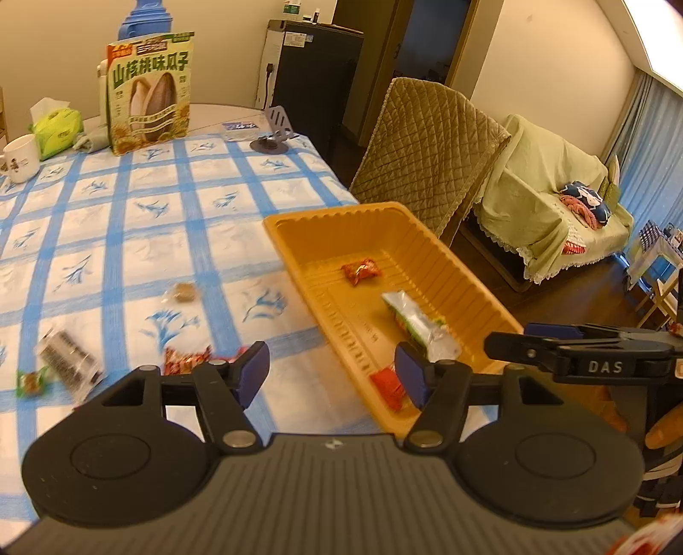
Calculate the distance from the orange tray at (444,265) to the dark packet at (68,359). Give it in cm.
approx. 44.4 cm
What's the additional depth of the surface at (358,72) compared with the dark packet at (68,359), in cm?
approx. 238.0 cm
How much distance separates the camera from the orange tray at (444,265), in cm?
approx. 39.6 cm
